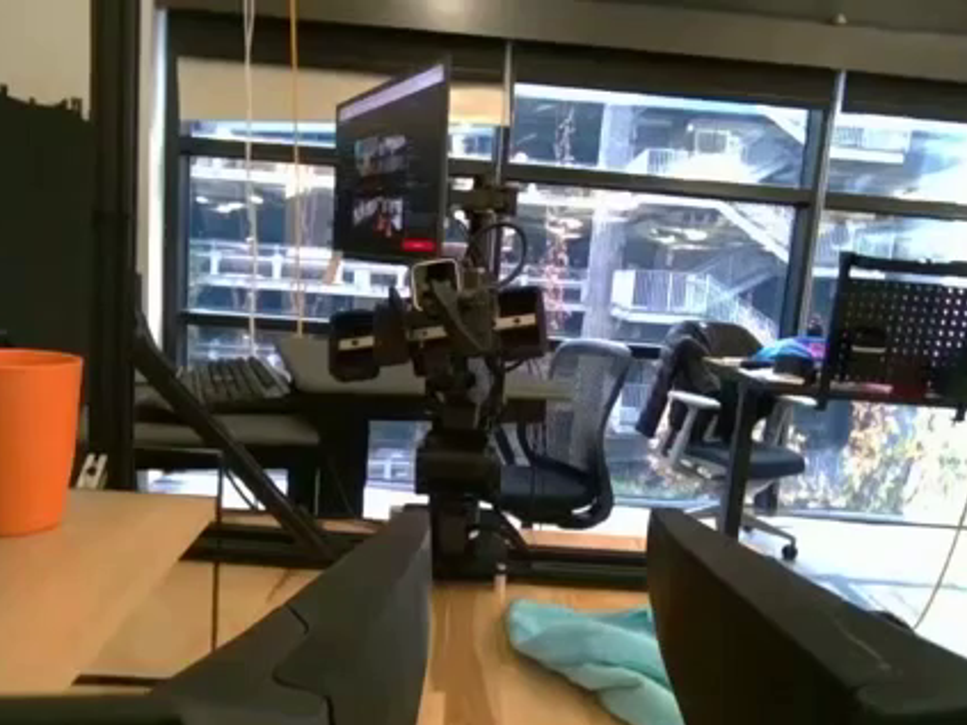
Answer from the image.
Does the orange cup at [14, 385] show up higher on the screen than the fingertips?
Yes.
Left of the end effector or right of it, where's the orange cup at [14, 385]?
I'm going with left.
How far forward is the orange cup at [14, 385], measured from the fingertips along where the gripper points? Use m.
Estimated 0.29 m.
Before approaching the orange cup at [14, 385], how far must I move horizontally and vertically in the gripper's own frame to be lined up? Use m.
Shift 0.27 m to the left and 0.07 m down.
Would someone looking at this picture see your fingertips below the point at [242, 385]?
Yes.
